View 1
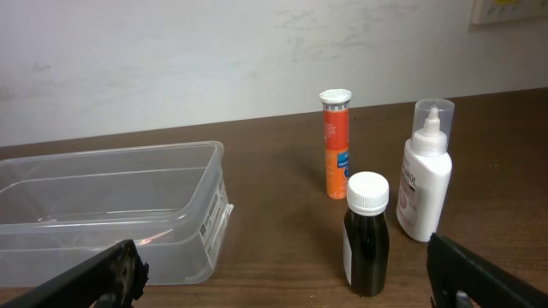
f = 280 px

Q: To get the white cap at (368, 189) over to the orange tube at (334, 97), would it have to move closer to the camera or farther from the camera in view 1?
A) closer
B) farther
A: B
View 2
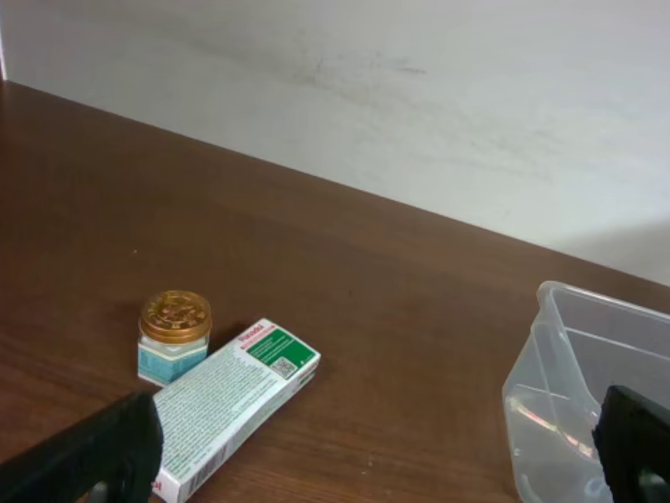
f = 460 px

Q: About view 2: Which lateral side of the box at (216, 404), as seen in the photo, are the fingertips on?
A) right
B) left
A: A
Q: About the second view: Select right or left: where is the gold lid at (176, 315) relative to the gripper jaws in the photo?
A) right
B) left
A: B
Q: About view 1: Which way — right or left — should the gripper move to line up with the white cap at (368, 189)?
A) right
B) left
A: A
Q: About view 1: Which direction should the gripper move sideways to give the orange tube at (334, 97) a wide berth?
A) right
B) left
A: B
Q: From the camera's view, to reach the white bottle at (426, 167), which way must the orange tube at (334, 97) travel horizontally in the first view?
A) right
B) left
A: A
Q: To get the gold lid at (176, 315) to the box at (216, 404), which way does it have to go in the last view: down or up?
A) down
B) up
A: A
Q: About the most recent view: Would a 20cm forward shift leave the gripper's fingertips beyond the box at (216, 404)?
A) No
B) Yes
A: B
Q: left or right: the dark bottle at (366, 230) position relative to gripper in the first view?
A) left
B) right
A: B
